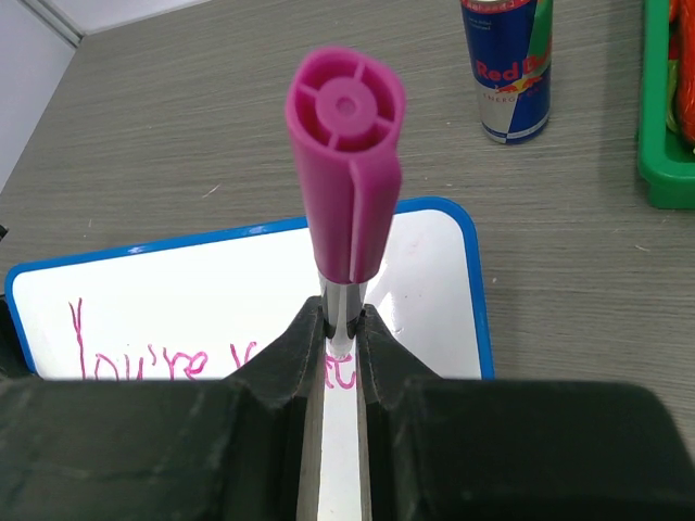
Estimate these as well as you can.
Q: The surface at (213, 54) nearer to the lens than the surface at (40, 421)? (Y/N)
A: N
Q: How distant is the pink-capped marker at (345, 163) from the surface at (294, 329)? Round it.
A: about 0.07 m
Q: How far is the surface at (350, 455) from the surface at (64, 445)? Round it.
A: about 0.21 m
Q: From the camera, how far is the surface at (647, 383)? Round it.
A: about 0.25 m
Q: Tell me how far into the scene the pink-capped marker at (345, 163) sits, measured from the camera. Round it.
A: about 0.05 m
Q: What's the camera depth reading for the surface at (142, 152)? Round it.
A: about 0.54 m
